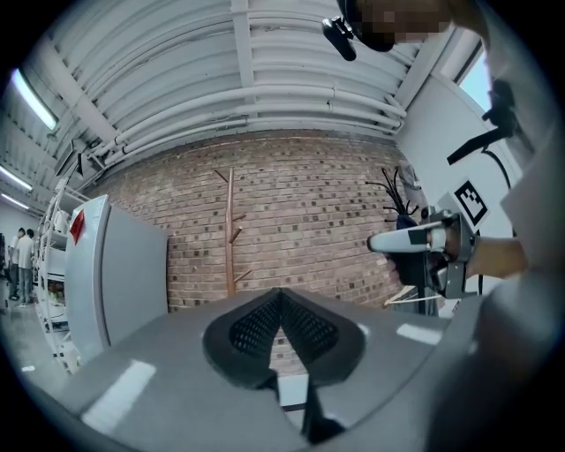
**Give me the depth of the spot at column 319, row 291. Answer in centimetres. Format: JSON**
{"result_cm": 81.6}

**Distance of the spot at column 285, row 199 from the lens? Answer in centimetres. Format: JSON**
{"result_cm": 99.5}

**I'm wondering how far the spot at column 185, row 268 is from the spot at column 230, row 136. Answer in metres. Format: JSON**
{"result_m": 1.320}

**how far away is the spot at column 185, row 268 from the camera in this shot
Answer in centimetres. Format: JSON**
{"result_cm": 81.1}

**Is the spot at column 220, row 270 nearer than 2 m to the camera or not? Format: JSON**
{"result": true}

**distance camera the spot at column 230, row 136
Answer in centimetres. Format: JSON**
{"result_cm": 119.6}

